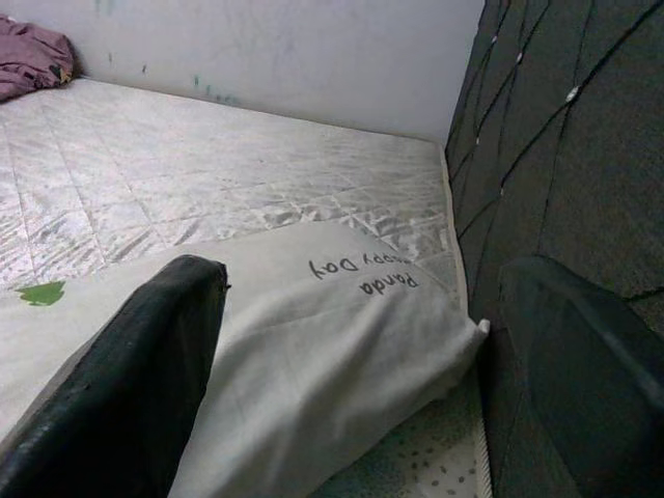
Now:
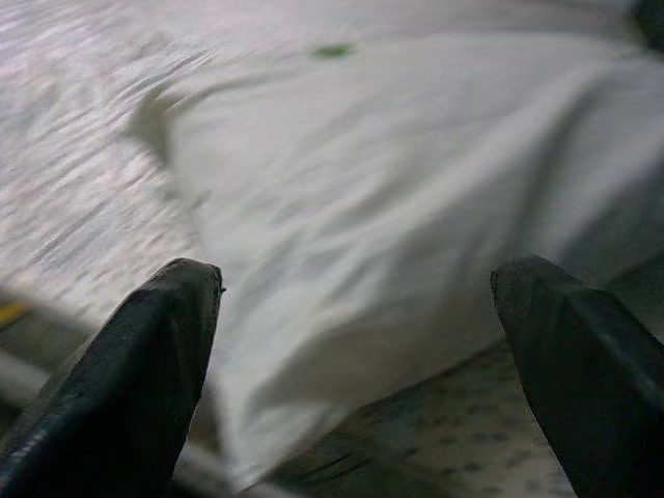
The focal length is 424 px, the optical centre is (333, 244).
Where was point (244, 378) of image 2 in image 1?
out of view
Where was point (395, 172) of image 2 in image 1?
out of view
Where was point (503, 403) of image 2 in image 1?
out of view
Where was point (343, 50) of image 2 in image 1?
[54, 291]
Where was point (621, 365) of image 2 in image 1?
on the gripper
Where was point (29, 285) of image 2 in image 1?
out of view
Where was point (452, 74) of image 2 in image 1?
hidden
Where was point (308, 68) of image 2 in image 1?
out of view
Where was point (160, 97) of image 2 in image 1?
out of view
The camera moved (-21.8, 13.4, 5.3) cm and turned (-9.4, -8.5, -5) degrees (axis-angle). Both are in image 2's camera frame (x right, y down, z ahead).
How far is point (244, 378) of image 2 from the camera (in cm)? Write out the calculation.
Same point in image 1: out of view, so can't triangulate
Estimated depth ≈ 18.9 cm
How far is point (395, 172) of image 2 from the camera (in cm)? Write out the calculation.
Same point in image 1: out of view, so can't triangulate
Estimated depth ≈ 25.1 cm
